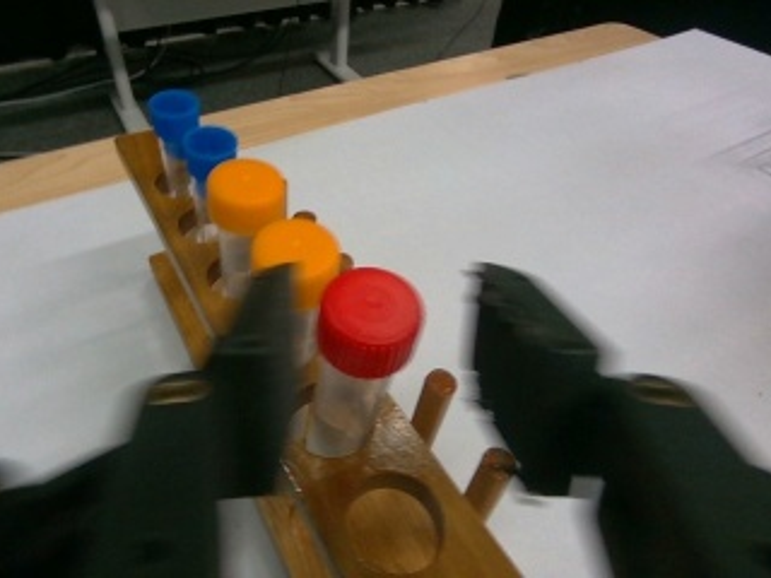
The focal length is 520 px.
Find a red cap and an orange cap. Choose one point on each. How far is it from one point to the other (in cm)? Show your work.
Red cap: at (369, 304), depth ≈ 10.5 cm
Orange cap: at (246, 186), depth ≈ 13.8 cm
Gap in the image plane ≈ 4.3 cm
Depth gap = 13.8 − 10.5 = 3.3 cm
Straight-line distance = √(gap in the image plane² + depth gap²) = √(4.3² + 3.3²) = 5.4 cm
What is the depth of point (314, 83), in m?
1.822
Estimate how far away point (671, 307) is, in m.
0.289
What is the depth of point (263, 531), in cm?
19.2
